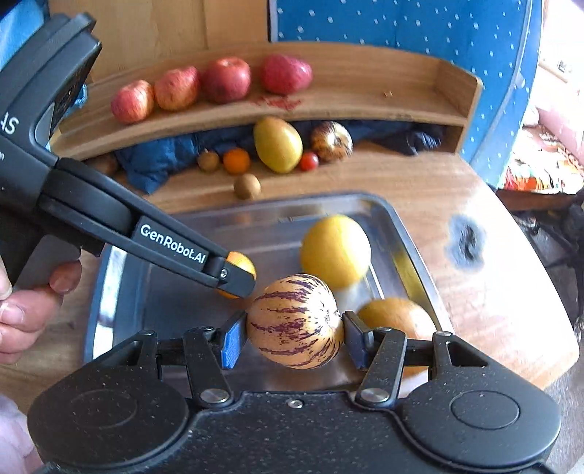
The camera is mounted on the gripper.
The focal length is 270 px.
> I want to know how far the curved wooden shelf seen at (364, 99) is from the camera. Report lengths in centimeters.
approximately 32.8 cm
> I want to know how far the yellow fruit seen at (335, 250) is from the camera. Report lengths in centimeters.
approximately 19.9 cm
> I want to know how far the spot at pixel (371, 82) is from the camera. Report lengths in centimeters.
approximately 36.4 cm
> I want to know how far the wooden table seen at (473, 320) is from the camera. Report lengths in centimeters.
approximately 20.7 cm
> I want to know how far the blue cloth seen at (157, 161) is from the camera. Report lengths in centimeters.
approximately 30.2 cm
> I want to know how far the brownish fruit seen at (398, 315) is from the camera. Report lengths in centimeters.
approximately 16.2 cm
